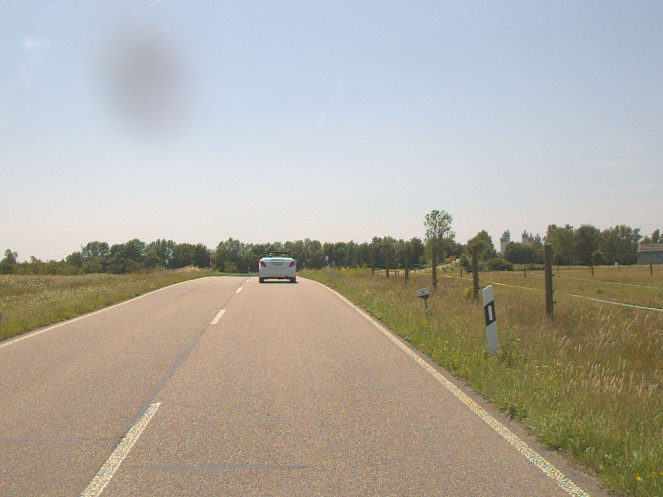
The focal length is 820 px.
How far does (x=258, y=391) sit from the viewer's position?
328 inches

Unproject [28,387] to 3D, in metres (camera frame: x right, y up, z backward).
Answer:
(-3.23, -1.41, -8.66)

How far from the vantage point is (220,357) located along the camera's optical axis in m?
10.8

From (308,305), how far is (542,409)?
1348 centimetres

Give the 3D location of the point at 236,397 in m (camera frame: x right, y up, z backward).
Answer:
(-0.94, -1.40, -8.09)

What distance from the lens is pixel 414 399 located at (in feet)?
26.7

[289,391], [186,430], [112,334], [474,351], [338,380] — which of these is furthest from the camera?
[112,334]

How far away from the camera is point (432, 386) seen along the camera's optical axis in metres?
8.93

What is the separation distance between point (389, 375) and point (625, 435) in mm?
4020

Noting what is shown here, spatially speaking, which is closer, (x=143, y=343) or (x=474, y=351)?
(x=474, y=351)

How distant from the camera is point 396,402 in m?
7.92

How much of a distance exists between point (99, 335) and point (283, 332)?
3074 mm

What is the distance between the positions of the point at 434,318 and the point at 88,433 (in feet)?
29.0

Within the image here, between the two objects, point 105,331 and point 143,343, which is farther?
point 105,331

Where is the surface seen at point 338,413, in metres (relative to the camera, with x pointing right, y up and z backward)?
(0.06, -1.40, -7.37)

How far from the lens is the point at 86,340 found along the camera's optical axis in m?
13.0

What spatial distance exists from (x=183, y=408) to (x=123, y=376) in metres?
2.01

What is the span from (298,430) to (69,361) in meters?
4.83

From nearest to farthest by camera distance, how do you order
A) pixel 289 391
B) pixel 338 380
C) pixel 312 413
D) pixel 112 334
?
pixel 312 413 → pixel 289 391 → pixel 338 380 → pixel 112 334

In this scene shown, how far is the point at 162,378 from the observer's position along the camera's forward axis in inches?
360

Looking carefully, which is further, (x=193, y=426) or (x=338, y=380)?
(x=338, y=380)

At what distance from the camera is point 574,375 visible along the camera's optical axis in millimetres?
8606

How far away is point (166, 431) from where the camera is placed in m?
6.57
